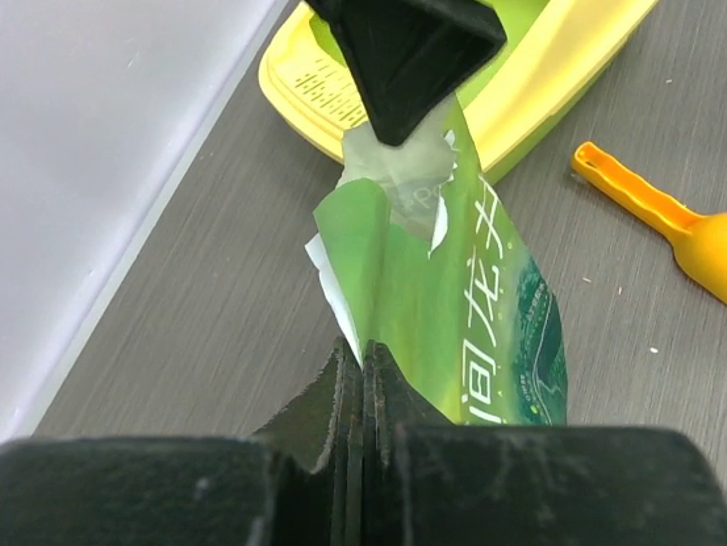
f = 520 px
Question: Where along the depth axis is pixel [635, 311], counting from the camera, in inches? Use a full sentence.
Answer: The depth of pixel [635, 311] is 16.1 inches.

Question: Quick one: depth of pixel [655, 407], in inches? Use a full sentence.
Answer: In camera coordinates, pixel [655, 407] has a depth of 14.8 inches.

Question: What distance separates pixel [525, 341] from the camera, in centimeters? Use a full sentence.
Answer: Pixel [525, 341] is at a depth of 28.3 centimeters.

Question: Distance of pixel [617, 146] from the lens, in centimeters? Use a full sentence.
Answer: The range from the camera to pixel [617, 146] is 47.3 centimeters.

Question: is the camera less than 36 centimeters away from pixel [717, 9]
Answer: nope

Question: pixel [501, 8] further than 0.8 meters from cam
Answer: nope

